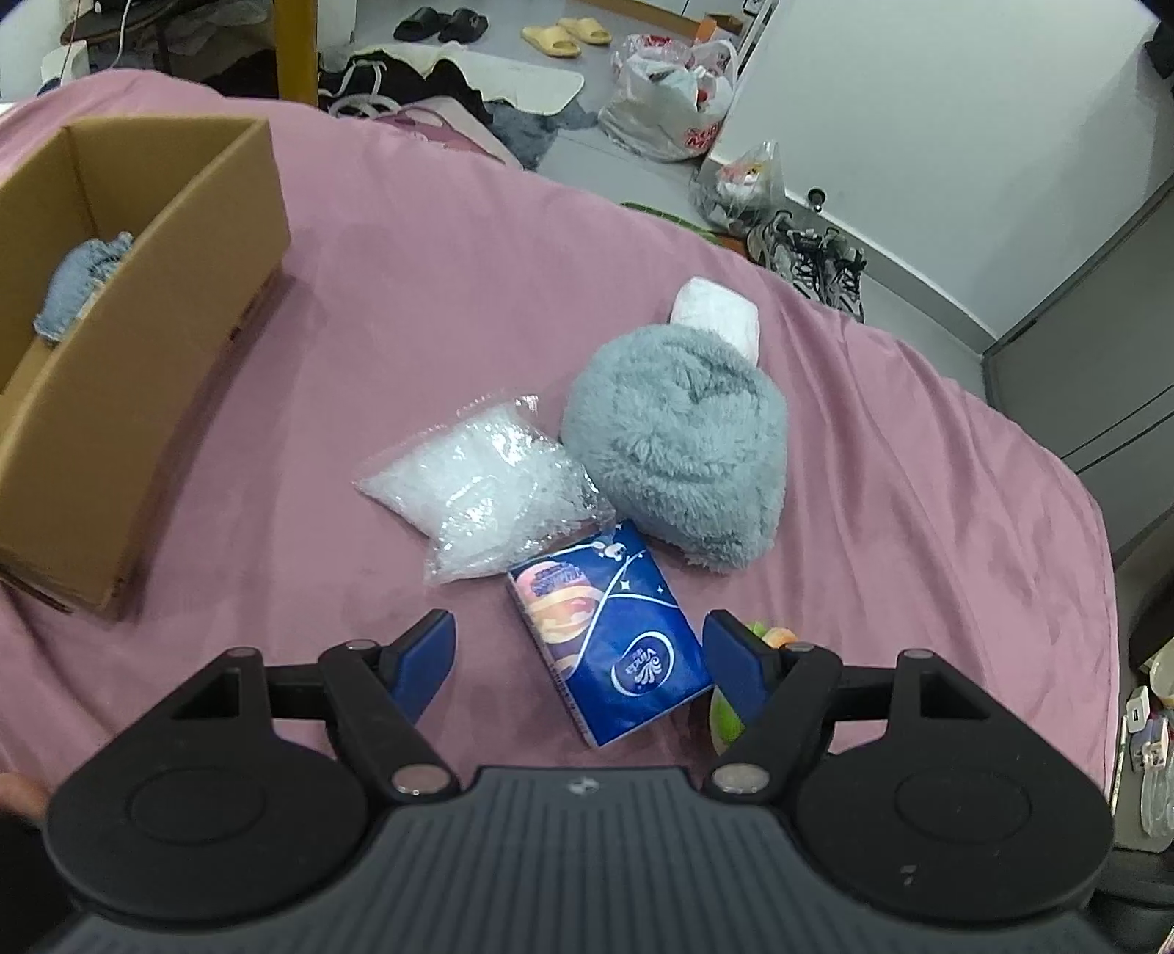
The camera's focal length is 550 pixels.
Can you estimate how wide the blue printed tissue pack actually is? 50 mm
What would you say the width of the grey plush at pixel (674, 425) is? 89 mm
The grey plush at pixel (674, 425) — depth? 176 mm
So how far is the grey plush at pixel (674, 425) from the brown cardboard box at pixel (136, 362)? 187 mm
